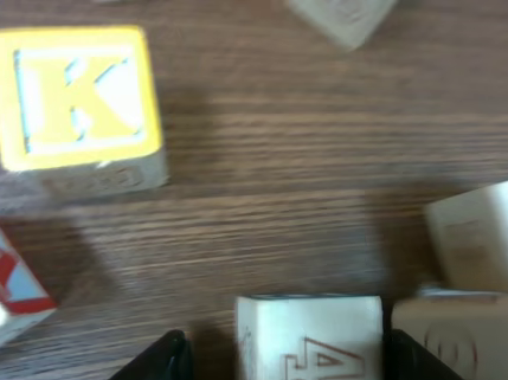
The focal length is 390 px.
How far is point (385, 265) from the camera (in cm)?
12.4
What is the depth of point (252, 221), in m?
0.115
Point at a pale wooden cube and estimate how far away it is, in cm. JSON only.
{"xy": [310, 377], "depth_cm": 8.1}
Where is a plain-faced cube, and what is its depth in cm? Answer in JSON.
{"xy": [474, 329], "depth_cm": 9.5}
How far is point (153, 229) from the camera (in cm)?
10.7
